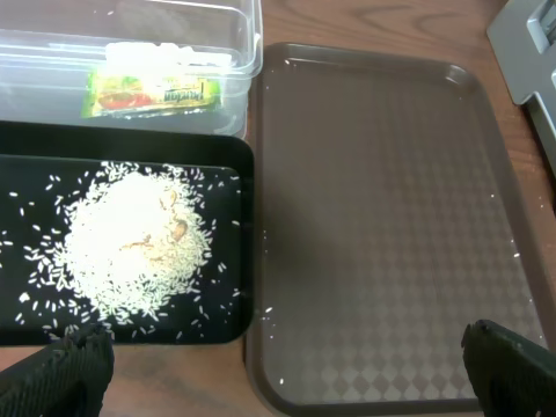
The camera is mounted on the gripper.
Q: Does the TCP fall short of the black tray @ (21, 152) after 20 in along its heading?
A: No
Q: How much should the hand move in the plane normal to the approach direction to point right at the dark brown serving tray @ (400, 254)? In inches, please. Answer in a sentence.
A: In the gripper frame, pointing the fingers straight at the dark brown serving tray @ (400, 254) calls for a shift of 4.5 in to the right and 5.2 in down.
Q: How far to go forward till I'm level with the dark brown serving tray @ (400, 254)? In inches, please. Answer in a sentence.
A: The along-axis distance from the fingertips to the dark brown serving tray @ (400, 254) works out to 9.6 in.
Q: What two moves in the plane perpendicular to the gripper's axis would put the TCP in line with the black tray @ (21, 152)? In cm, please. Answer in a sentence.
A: To center the black tray @ (21, 152) on the tool axis, the gripper moves 25.0 cm to the left and 3.4 cm down.
